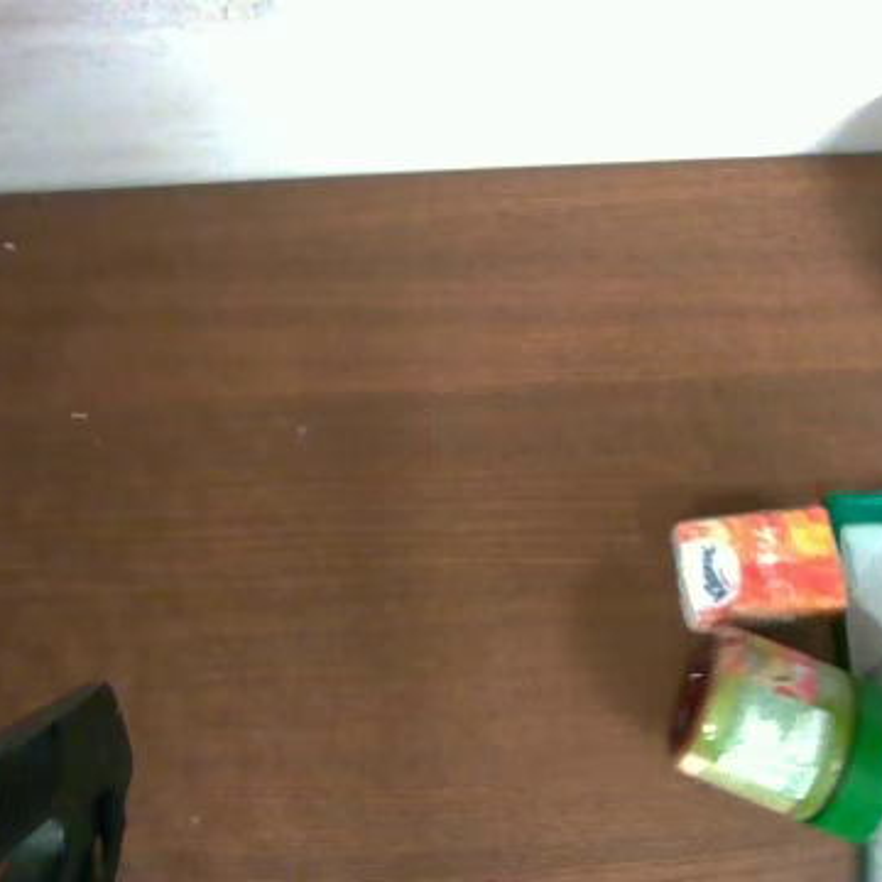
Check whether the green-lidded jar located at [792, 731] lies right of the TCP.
Yes
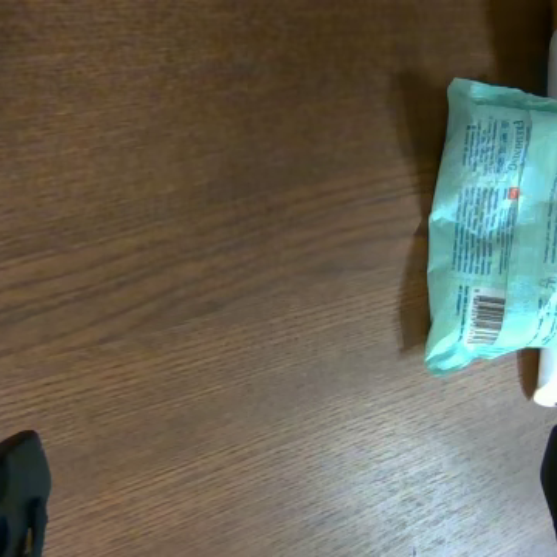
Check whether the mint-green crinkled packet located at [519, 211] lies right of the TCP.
Yes
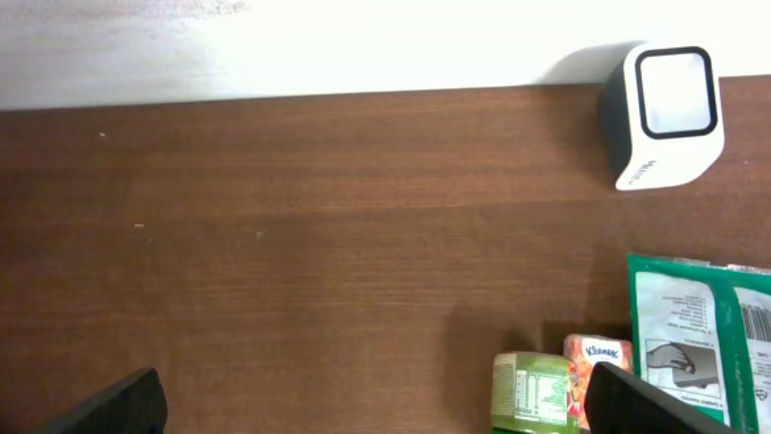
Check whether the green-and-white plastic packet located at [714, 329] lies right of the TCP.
Yes
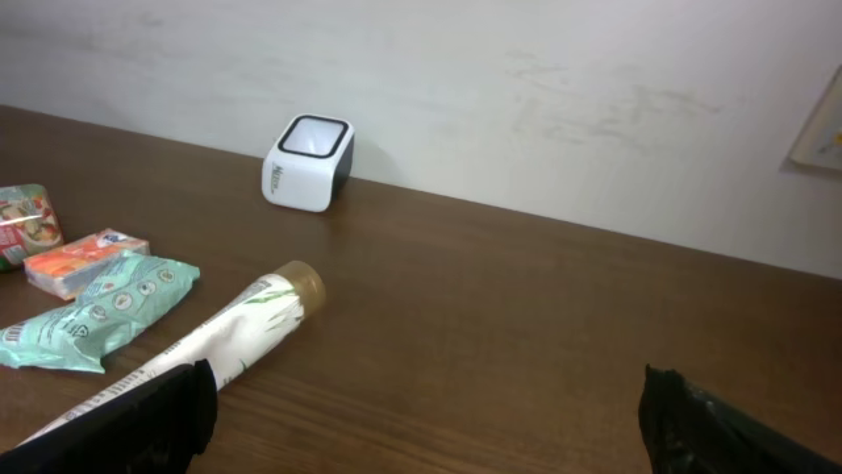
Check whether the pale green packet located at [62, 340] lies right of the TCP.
No
